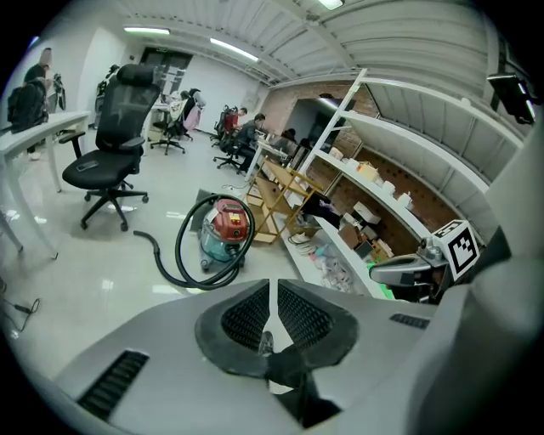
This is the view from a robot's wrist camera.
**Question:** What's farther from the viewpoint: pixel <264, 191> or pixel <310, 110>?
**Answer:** pixel <310, 110>

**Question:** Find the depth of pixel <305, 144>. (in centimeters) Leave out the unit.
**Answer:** 159

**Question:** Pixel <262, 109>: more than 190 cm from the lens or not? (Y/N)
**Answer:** Y.

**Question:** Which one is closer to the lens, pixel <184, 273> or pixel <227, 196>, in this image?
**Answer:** pixel <184, 273>

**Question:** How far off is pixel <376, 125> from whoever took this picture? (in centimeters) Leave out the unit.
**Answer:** 66

